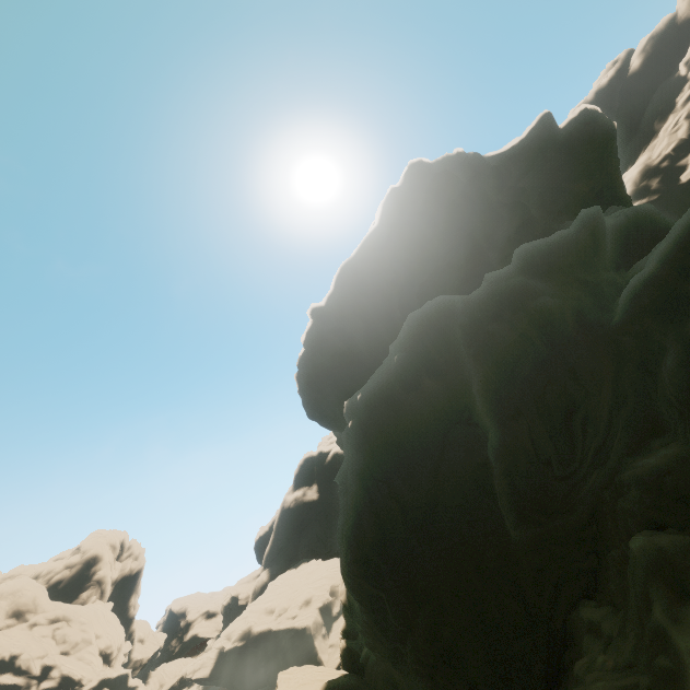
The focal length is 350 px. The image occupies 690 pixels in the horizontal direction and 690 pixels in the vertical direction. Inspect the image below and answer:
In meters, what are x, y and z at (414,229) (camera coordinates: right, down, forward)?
(7.13, -11.76, 35.41)

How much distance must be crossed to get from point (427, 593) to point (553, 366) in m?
11.0

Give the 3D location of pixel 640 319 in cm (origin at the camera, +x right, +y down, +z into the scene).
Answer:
(1190, -102, 1402)

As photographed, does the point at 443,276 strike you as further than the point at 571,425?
Yes

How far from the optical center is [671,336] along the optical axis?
12.0 m

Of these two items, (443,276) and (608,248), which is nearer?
(608,248)

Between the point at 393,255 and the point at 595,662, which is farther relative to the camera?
the point at 393,255

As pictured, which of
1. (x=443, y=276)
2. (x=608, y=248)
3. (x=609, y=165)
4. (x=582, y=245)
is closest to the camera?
(x=582, y=245)

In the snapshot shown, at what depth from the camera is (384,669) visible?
69.5ft

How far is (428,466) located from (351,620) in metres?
30.4

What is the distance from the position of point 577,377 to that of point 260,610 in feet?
271

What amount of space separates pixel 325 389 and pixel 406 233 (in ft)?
70.3

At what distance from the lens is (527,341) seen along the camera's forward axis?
14.6 m

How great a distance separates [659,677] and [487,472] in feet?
26.2

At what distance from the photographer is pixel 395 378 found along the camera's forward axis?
661 inches

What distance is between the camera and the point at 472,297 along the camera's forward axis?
1723cm

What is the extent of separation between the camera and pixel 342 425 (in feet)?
159

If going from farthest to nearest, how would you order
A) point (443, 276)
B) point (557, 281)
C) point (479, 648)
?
point (443, 276)
point (557, 281)
point (479, 648)

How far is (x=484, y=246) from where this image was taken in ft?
116

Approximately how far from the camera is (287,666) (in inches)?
2375

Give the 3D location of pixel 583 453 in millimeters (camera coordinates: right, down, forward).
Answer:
(8920, 4037, 13014)

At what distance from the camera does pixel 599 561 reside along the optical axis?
48.9 feet

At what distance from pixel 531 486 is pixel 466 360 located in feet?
19.9
